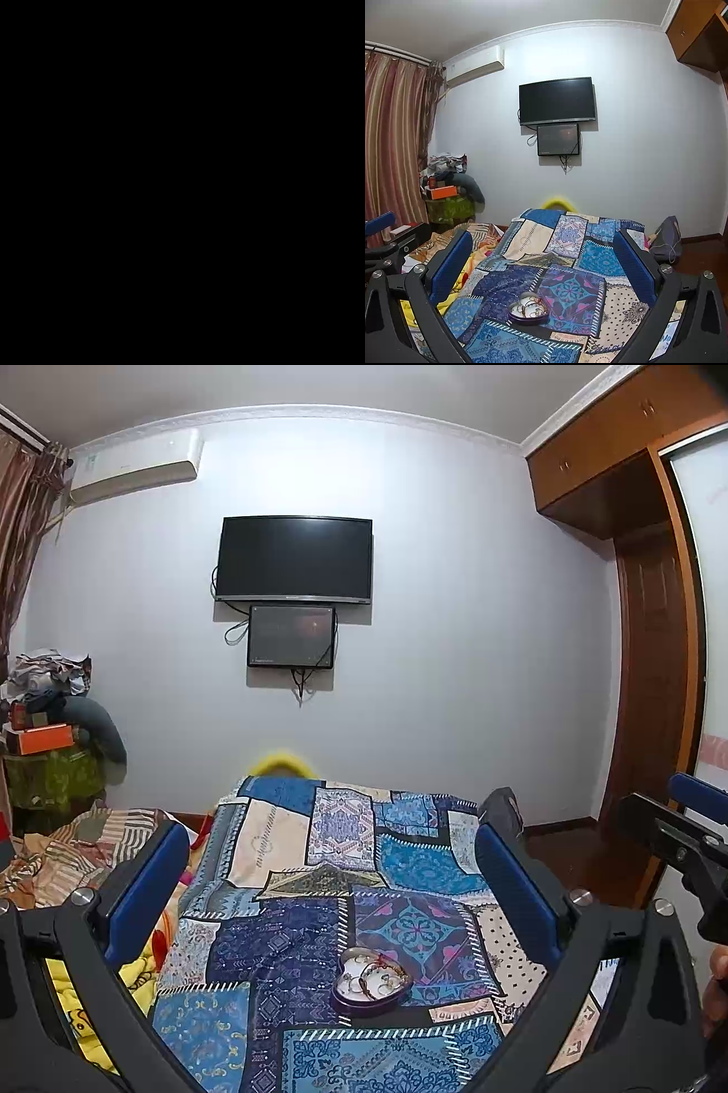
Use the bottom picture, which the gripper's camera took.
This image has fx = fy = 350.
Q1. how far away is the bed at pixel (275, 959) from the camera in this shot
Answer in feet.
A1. 1.2 feet

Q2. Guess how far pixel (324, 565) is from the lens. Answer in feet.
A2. 4.8 feet

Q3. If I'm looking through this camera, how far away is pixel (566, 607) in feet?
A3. 5.8 feet

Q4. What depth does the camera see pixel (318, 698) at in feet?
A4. 5.4 feet

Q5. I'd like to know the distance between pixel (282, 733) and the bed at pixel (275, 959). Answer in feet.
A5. 4.4 feet

